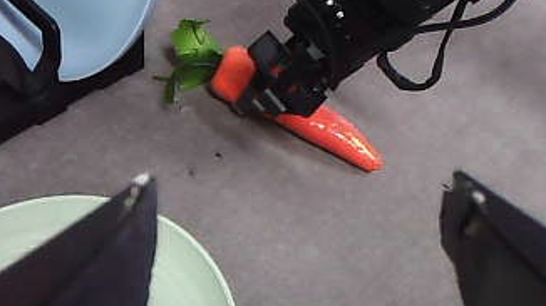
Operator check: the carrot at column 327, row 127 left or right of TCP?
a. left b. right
b.
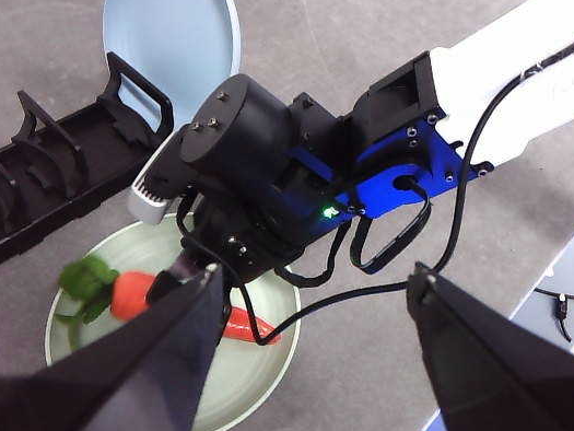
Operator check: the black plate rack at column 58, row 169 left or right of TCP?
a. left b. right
a.
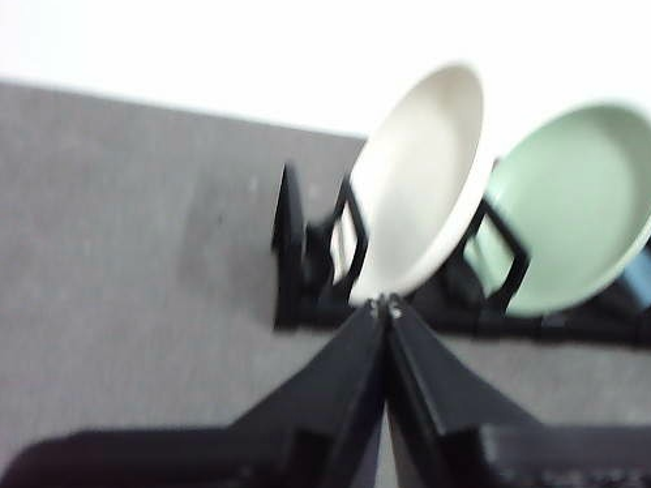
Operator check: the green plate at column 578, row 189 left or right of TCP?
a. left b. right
b.
